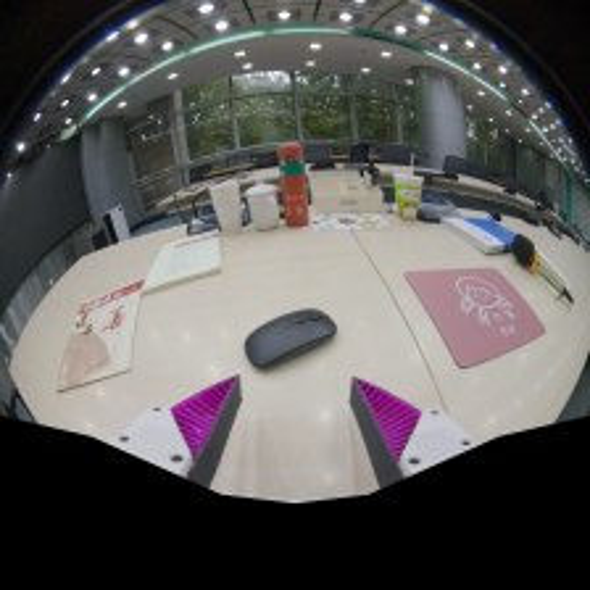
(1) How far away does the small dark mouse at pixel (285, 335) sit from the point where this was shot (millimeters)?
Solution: I'd estimate 258 mm.
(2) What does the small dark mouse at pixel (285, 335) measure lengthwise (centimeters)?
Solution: close to 10.5 cm
